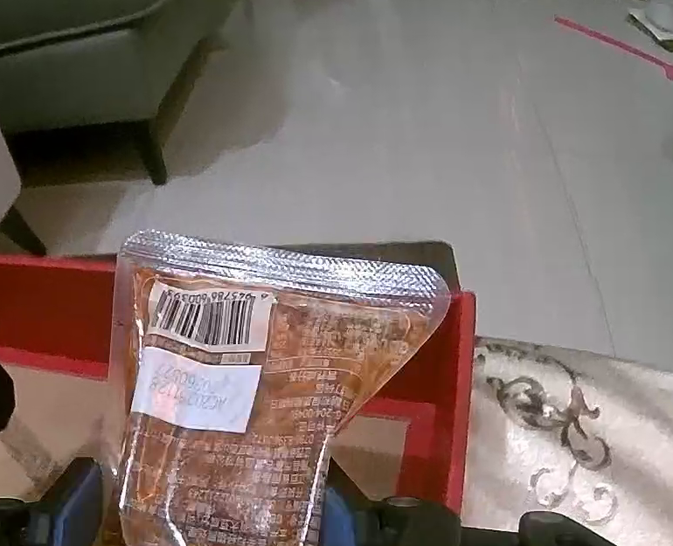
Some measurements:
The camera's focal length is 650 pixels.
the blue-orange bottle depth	Not visible.
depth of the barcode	14.8 cm.
